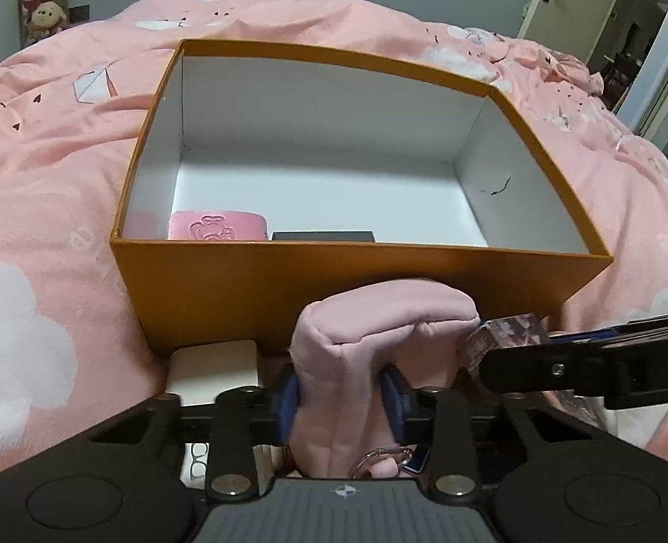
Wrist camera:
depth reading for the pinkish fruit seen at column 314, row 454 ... Can't see any pinkish fruit.
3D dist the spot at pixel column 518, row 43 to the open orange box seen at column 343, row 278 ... 1225 mm.
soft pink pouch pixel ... column 379, row 330
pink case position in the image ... column 218, row 225
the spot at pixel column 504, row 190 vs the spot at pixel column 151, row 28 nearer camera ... The spot at pixel column 504, row 190.
